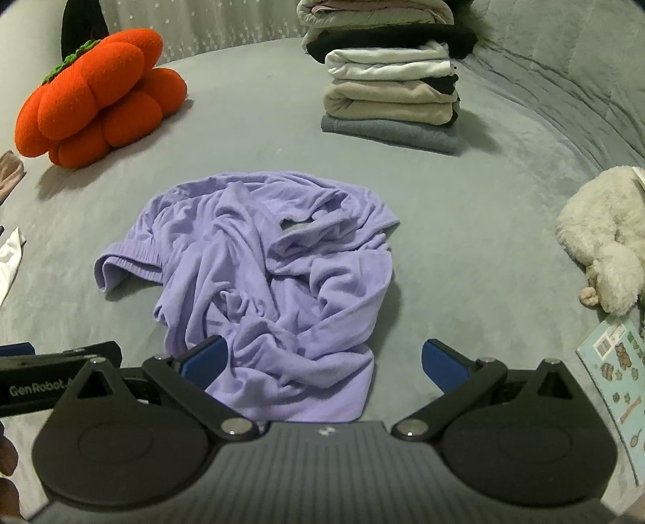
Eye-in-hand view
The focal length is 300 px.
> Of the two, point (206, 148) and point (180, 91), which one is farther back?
point (180, 91)
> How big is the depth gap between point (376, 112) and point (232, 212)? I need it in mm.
110
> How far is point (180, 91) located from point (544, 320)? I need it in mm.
702
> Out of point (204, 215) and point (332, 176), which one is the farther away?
point (332, 176)
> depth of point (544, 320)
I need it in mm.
198
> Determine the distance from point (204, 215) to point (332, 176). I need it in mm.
146
